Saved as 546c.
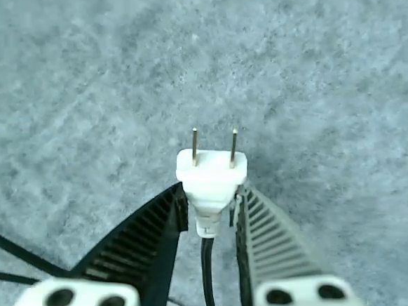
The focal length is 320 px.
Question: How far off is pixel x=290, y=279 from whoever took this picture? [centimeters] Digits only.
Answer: 8.0

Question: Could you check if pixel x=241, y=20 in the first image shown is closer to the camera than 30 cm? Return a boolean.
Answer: true

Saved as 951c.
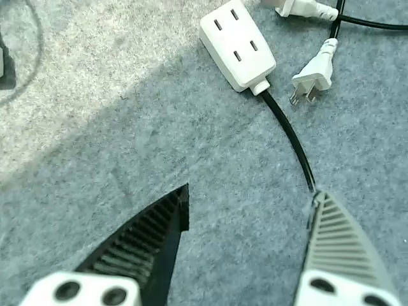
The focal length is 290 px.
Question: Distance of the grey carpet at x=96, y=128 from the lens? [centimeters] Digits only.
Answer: 18.6

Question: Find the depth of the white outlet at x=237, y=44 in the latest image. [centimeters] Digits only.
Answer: 17.4

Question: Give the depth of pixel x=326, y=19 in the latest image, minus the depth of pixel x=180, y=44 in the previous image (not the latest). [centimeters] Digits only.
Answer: 6.5

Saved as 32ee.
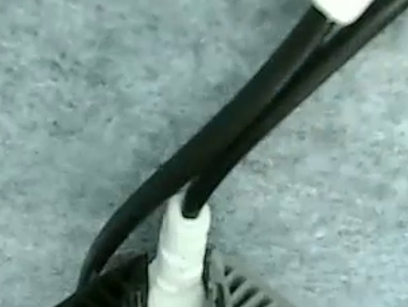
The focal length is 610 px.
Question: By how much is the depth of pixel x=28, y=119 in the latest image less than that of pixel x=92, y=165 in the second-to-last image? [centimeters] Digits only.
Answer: 7.6

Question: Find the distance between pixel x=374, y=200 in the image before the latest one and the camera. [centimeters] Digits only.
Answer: 19.3

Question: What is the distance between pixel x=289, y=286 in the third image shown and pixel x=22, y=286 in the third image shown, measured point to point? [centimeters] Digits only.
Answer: 5.8

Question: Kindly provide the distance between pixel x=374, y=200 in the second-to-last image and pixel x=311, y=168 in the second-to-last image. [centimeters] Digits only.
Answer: 4.7

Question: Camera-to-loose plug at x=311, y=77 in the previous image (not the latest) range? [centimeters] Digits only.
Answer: 18.7

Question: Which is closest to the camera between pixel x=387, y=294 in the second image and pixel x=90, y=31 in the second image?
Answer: pixel x=387, y=294 in the second image

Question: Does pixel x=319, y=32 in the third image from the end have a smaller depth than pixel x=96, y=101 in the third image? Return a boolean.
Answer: false

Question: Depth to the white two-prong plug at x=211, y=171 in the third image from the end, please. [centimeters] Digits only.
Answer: 11.6

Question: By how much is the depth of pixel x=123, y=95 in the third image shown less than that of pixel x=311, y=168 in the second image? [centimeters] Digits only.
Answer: 8.6

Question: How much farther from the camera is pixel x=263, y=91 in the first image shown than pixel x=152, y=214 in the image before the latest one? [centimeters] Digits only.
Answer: 2.8

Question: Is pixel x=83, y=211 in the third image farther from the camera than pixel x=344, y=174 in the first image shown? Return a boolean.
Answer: false

